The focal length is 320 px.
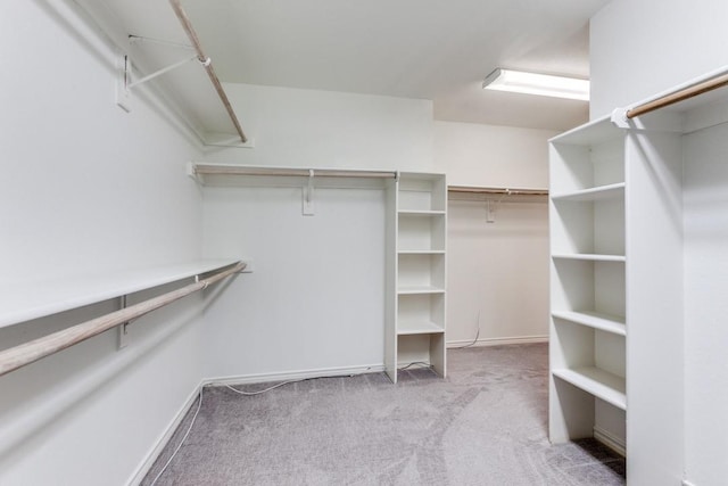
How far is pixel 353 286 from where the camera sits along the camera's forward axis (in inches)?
116

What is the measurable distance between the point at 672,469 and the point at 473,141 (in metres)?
3.11

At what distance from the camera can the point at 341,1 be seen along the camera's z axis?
1.84 meters

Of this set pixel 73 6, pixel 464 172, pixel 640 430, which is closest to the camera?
pixel 73 6

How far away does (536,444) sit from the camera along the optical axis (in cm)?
192

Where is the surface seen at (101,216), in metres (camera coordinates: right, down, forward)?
(-1.06, -0.11, 1.31)

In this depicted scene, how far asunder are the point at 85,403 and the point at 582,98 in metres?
3.84

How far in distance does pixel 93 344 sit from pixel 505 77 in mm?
3103

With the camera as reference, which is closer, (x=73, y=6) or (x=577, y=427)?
(x=73, y=6)

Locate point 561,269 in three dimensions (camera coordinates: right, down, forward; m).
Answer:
(1.19, 0.16, 1.94)

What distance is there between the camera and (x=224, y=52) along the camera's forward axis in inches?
91.2

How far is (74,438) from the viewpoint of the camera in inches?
45.3

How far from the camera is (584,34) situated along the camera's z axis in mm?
2133

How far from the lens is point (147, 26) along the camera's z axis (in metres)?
1.39

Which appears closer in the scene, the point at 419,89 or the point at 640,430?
the point at 640,430

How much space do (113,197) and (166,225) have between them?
1.83 feet

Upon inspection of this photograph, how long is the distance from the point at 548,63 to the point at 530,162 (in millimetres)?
1483

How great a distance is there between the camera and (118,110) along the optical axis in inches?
56.7

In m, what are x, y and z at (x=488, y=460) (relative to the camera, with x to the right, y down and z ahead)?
(0.69, 1.20, 1.79)

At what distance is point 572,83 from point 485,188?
3.56 feet

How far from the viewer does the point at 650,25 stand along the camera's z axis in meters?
1.66

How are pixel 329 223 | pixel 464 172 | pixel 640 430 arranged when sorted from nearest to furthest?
pixel 640 430 → pixel 329 223 → pixel 464 172

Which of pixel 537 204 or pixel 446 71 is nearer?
pixel 446 71
